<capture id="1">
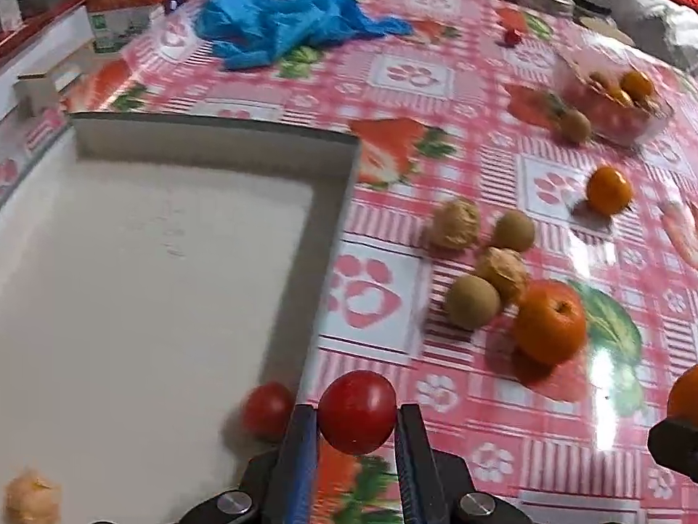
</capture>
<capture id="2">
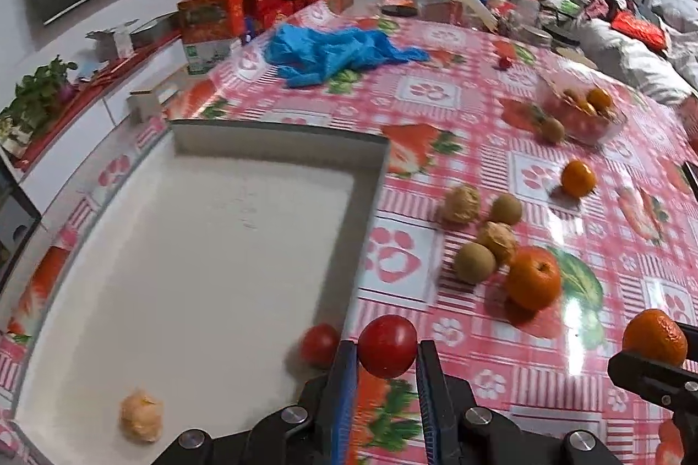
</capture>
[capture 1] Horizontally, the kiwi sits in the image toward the right.
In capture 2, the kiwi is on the right.
